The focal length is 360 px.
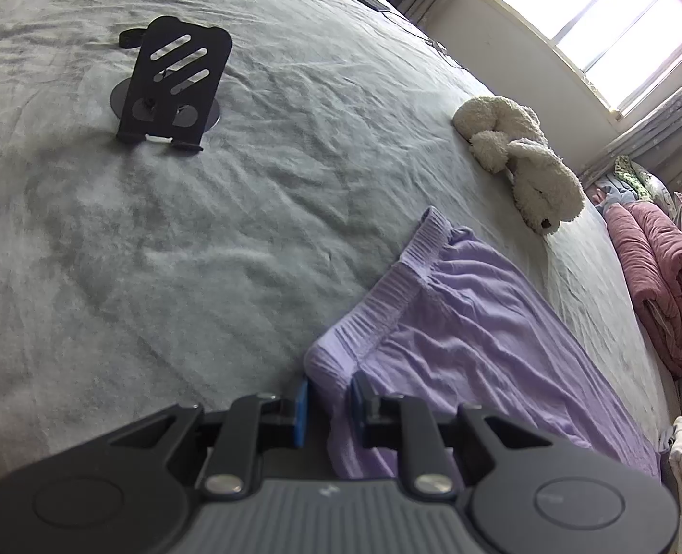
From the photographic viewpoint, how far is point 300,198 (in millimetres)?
234

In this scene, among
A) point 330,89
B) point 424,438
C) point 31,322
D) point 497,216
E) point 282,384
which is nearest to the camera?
point 424,438

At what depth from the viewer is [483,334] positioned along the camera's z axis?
24.7cm

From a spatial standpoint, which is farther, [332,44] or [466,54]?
[466,54]

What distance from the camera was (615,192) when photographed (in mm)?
1566

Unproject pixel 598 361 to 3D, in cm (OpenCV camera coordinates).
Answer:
(37.5, 11.6, 41.2)

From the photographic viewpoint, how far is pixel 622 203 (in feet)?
4.691

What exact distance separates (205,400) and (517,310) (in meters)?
0.283

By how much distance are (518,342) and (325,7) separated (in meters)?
0.842

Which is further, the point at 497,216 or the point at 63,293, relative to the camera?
the point at 497,216

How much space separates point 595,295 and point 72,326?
0.740m

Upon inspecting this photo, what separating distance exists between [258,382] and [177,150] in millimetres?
151

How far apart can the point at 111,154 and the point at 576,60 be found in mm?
2849

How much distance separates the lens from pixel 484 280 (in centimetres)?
29.7

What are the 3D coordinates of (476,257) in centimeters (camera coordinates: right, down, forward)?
(12.2, -1.9, 30.8)

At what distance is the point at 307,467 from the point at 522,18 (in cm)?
278.2

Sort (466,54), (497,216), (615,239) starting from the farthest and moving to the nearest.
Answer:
1. (466,54)
2. (615,239)
3. (497,216)

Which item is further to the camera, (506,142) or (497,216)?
(506,142)

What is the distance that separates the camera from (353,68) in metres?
0.452

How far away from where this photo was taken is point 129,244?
0.491 feet

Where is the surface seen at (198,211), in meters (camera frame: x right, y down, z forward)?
(-0.077, -0.036, 0.183)

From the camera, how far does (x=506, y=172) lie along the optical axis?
554 mm

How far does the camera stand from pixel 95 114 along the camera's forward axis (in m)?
0.176
